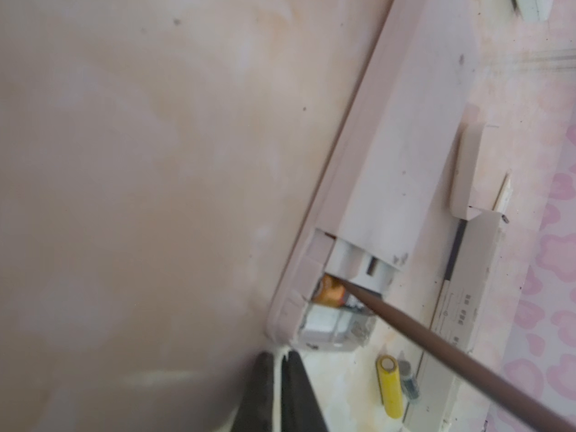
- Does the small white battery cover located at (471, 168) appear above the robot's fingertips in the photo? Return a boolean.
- True.
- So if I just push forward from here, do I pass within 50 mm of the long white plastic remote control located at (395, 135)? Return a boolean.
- false
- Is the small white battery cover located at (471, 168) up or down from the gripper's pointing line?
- To aim directly at the small white battery cover located at (471, 168), the end effector must shift, in its own frame, up.
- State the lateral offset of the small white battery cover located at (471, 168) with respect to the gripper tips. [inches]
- About 4.4 in right.
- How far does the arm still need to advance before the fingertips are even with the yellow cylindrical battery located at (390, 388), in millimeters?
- Around 40 mm forward.
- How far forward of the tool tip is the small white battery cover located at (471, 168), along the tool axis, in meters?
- The small white battery cover located at (471, 168) is 0.099 m ahead.
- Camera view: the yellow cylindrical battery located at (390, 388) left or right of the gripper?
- Hmm, right.
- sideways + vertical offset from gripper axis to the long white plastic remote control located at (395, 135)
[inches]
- In the gripper frame, pointing the fingers straight at the long white plastic remote control located at (395, 135) calls for a shift of 1.5 in right and 2.4 in up.
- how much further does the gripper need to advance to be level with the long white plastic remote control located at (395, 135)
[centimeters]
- About 3.0 cm along the axis.
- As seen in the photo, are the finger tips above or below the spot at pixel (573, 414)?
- The finger tips appear above the spot at pixel (573, 414) in the photo.
